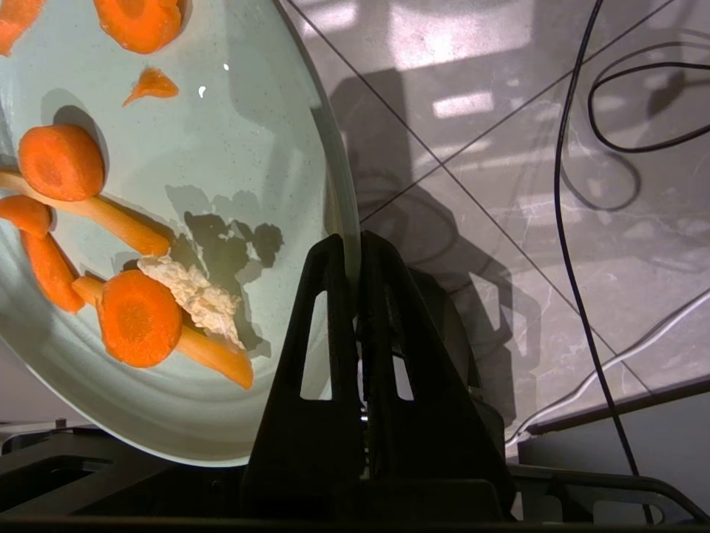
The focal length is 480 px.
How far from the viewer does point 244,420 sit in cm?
16.9

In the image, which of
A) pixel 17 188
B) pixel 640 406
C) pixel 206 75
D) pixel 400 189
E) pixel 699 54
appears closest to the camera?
pixel 206 75

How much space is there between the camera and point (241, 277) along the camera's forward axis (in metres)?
0.154

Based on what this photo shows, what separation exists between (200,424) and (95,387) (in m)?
0.049

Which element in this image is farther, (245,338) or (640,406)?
(640,406)

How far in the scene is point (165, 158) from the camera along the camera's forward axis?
14.7cm

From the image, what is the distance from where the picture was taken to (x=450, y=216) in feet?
2.064

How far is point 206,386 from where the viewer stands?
0.584 ft

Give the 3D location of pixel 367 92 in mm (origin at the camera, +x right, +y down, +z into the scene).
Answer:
(12, -194, 541)

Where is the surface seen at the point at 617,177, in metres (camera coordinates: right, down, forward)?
(0.292, -0.100, 0.560)

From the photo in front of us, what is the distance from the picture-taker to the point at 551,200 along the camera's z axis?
0.592 meters

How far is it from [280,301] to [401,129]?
44.7 centimetres

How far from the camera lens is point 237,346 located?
0.163m

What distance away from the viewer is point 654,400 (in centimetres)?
77.5

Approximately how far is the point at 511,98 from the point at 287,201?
0.453m

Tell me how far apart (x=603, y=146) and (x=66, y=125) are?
53.6 centimetres

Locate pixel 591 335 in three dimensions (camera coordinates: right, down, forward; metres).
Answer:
(0.328, 0.097, 0.695)

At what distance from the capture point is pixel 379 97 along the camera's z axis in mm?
542

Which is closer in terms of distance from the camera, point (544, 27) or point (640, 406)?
point (544, 27)

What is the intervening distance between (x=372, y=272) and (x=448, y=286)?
24.31 inches

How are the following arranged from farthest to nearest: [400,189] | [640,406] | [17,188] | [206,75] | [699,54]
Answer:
[640,406], [400,189], [699,54], [17,188], [206,75]

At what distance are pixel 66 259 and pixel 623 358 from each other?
2.535 ft

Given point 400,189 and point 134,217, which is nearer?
point 134,217
